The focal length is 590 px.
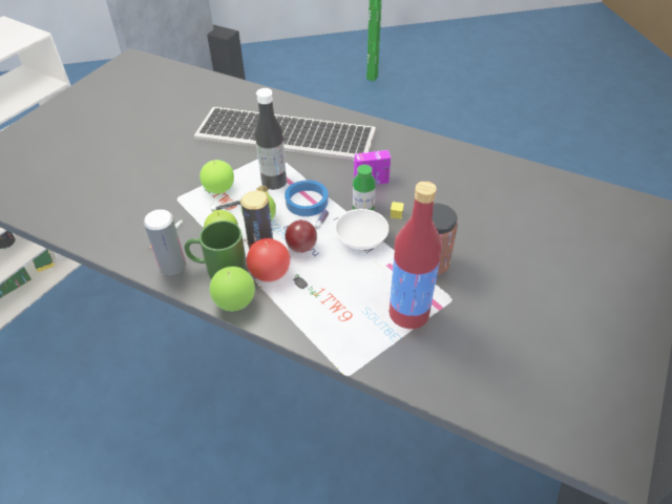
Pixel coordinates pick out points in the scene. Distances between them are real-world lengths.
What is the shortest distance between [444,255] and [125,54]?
1226mm

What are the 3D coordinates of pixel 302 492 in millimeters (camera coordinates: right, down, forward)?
(-93, 674, 1639)

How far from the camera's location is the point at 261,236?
1.146 metres

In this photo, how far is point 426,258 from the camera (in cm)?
92.5

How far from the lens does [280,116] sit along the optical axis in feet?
4.942

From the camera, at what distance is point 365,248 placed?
1.166 meters

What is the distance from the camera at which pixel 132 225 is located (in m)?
1.253

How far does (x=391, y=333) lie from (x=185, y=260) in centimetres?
43.2

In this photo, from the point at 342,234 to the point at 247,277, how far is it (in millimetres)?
246

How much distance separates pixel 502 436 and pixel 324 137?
0.823 metres

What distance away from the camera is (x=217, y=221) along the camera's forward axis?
116.6cm

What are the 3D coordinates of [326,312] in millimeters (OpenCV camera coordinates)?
(-19, 112, 1087)

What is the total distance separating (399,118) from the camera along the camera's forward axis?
2.893m

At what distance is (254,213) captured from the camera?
109.9 centimetres

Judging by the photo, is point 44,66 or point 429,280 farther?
point 44,66

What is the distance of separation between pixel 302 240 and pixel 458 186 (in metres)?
0.409

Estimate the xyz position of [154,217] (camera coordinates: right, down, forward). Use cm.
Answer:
(-33.2, -6.2, 107.3)

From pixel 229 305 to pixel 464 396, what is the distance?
435 millimetres

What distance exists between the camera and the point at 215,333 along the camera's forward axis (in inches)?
79.30
